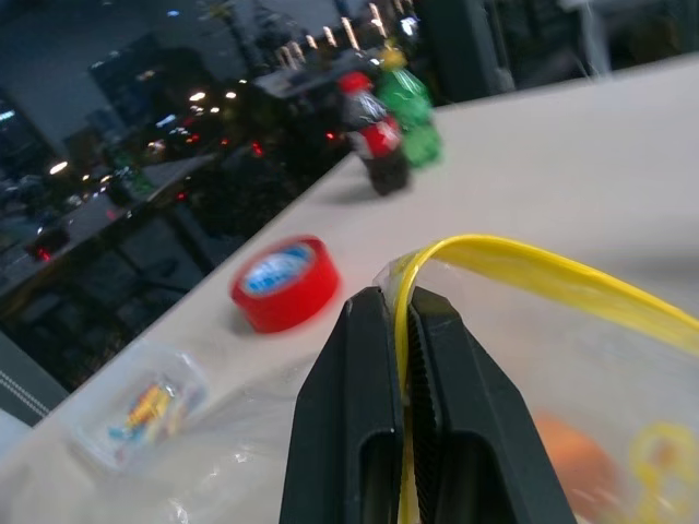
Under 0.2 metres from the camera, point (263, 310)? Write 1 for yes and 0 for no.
0
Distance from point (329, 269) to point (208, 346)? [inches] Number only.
6.1
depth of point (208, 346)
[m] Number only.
0.451
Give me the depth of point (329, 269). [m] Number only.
0.429
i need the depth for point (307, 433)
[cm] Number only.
6.2
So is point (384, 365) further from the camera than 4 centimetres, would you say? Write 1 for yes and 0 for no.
1
